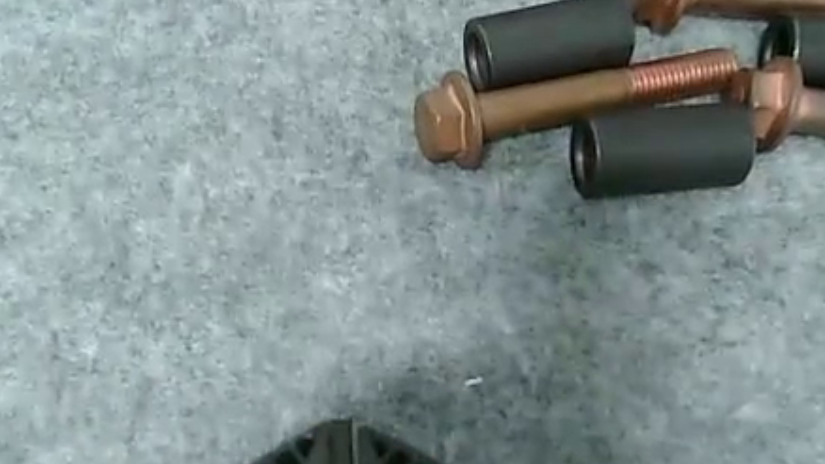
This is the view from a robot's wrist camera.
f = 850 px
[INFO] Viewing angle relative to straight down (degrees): 27
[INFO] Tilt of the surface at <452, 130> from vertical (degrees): 54
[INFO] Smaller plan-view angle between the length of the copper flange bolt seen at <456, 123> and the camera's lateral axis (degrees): 22
